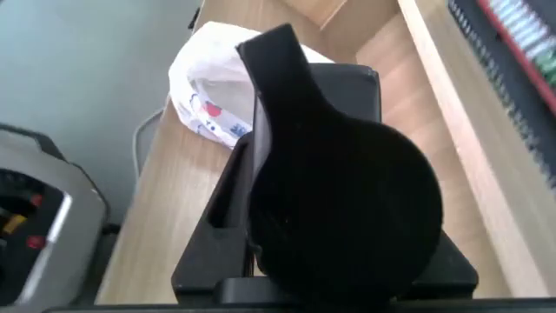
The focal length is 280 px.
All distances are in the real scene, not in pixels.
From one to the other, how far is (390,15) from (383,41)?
2.64 inches

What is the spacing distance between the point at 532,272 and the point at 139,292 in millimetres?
377

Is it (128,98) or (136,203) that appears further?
(128,98)

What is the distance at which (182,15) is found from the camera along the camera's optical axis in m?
1.671

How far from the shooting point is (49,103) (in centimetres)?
103.4

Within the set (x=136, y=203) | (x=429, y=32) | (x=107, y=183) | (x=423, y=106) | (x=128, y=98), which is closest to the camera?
(x=136, y=203)

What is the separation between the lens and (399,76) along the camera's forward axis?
0.699m

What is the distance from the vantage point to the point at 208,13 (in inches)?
23.29

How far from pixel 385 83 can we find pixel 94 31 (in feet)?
4.191

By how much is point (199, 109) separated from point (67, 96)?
3.214ft

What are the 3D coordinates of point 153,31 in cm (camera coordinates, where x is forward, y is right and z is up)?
(147.4, -64.2, 64.5)

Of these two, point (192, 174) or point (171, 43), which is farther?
point (171, 43)

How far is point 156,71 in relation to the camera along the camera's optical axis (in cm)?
137.1

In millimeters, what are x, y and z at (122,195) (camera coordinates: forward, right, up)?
(1024, -559, -143)

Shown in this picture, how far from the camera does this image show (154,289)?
315mm

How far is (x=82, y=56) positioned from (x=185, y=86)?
1.091 m

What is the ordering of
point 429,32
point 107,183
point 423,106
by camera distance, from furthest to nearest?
point 107,183, point 423,106, point 429,32

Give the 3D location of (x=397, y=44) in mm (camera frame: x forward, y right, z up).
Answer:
(745, 317, 291)

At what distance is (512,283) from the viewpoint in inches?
9.71

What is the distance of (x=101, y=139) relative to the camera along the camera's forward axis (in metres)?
1.073

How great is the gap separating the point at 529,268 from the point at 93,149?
1.201 meters

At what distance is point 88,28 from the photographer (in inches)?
49.42

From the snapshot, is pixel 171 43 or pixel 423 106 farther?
pixel 171 43
